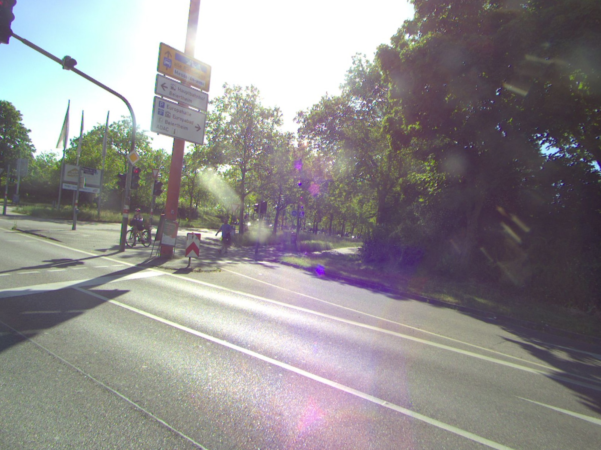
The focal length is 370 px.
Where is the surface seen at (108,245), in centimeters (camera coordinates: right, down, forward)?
(-797, 84, 1544)

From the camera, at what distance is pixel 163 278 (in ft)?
30.4

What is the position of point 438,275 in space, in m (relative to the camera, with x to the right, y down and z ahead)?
(5.36, 1.90, 14.30)

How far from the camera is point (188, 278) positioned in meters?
9.74

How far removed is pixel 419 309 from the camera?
9.63 meters

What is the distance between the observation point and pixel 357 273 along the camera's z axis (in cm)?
1486

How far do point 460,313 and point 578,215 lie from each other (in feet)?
28.8

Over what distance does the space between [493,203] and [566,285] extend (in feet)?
16.3

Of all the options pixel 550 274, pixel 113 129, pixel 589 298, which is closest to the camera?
pixel 589 298

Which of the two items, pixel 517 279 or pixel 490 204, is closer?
pixel 517 279

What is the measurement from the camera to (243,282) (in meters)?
10.4

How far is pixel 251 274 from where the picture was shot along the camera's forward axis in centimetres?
1241

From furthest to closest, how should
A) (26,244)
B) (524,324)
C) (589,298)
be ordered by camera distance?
(26,244) → (589,298) → (524,324)

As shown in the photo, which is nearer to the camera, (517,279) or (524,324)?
(524,324)

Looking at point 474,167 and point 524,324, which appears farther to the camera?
point 474,167

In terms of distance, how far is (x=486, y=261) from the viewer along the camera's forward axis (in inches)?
517

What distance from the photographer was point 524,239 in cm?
1410

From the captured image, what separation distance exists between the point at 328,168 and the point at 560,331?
2181 centimetres

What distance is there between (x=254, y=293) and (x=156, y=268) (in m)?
3.83

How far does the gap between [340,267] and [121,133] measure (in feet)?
106

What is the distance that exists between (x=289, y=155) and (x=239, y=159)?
4749 millimetres

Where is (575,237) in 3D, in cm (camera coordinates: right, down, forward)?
(1076, 46, 1445)

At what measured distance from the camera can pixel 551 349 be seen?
7.06 meters
